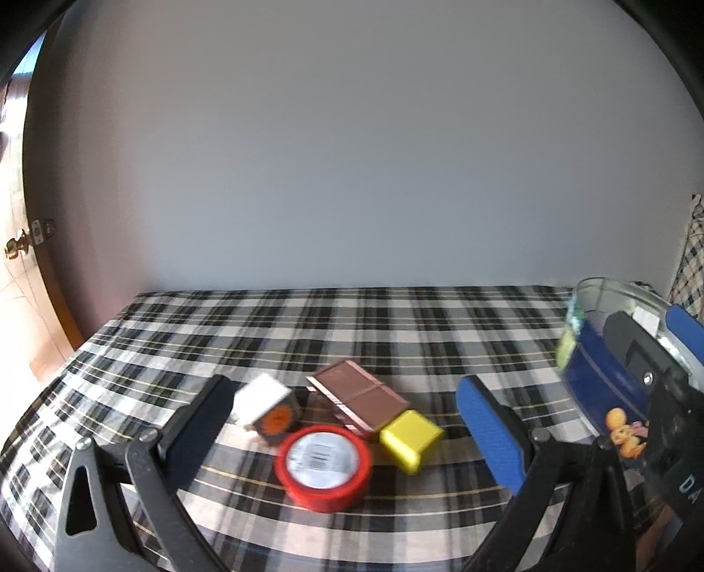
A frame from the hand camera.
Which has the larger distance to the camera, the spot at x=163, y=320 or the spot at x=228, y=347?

spot at x=163, y=320

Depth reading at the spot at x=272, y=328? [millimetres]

305

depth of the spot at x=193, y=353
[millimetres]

267

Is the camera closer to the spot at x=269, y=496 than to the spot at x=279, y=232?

Yes.

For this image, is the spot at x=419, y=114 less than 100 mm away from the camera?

No.

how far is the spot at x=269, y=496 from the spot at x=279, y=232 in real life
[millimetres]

322

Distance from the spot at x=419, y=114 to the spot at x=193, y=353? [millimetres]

397

